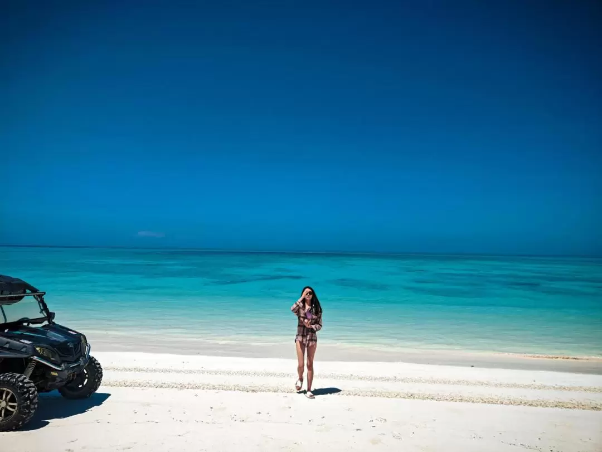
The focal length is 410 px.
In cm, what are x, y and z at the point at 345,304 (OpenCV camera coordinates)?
(262, 463, 2414)

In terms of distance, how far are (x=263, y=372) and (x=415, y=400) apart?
3279 millimetres

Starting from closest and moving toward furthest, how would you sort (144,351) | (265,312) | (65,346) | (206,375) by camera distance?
(65,346)
(206,375)
(144,351)
(265,312)

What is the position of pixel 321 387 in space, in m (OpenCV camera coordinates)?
(0.39, 3.00, 7.58)

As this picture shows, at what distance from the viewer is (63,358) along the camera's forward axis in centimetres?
554

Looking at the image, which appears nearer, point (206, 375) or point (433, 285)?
point (206, 375)

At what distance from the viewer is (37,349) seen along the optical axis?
5285 mm

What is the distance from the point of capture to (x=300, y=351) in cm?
698

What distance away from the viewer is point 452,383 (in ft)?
26.9

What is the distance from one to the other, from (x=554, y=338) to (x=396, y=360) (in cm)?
877

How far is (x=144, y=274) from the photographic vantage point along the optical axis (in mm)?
42656

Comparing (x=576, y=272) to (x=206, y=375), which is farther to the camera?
(x=576, y=272)

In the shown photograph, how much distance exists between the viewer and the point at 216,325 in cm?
1672

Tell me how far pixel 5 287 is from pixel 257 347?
7889 mm

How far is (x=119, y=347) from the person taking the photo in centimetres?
1182

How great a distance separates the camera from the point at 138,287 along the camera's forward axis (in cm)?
3058

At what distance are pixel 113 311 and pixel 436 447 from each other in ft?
59.9

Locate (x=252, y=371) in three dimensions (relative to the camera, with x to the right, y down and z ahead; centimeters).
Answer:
(-103, 310, 870)

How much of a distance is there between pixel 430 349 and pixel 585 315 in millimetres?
14092

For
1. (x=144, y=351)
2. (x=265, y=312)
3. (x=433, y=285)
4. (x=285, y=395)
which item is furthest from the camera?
(x=433, y=285)

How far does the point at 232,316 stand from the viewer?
1908 centimetres

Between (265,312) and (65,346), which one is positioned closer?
(65,346)

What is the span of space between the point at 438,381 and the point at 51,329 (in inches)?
276
